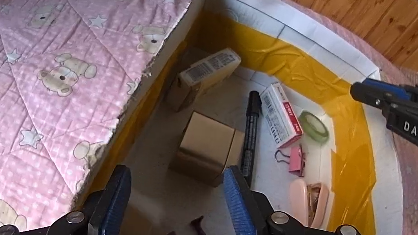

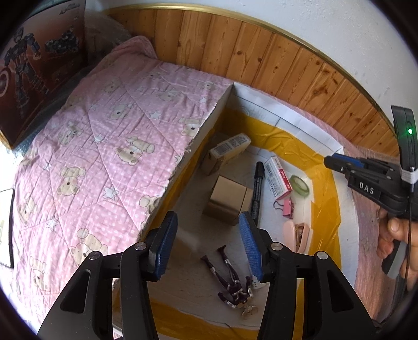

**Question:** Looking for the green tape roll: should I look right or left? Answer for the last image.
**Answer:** Right.

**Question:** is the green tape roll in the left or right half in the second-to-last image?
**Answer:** Right.

